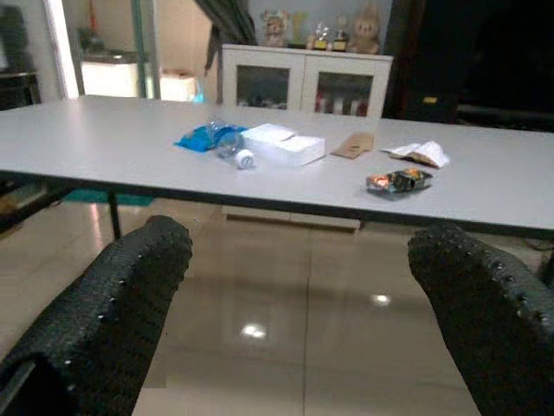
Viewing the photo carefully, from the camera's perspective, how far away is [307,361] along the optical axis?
1.097 meters

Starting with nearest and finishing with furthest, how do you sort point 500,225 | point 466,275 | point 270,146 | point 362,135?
point 466,275, point 500,225, point 270,146, point 362,135

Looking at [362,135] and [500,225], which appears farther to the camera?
[362,135]

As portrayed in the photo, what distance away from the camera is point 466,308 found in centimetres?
7.9

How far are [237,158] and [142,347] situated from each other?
520 millimetres

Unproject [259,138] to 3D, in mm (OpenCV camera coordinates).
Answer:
(-31, -116, 624)

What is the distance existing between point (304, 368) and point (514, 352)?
3.668 ft

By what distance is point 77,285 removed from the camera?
0.066m

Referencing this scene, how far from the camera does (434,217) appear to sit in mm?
453

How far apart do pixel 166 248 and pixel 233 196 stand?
0.401m

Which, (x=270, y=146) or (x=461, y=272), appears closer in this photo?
(x=461, y=272)

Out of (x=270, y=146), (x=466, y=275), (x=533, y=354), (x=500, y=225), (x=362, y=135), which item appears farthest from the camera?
(x=362, y=135)

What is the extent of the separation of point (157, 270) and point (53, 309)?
0.024m

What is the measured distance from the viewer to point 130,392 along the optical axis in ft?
0.223

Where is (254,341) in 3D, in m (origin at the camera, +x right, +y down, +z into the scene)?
(-0.075, 0.457, 1.162)

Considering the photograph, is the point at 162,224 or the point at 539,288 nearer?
the point at 539,288

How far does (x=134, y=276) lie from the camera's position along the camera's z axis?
2.76 inches

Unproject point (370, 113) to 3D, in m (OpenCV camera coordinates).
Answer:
(0.416, -0.395, 1.540)

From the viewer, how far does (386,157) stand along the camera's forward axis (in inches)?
27.01

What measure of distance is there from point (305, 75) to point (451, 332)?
1538 millimetres

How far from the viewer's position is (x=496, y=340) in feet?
0.226

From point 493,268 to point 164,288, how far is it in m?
0.075

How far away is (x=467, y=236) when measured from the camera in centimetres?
8.7
